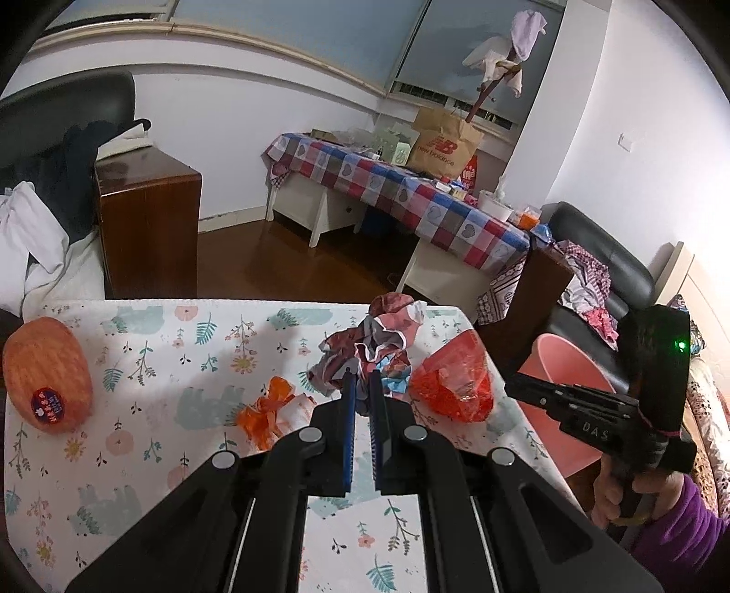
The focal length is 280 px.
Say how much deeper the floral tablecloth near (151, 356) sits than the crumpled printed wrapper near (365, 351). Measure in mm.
46 mm.

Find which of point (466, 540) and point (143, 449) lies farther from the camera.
Point (143, 449).

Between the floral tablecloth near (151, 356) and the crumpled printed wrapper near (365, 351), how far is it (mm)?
186 mm.

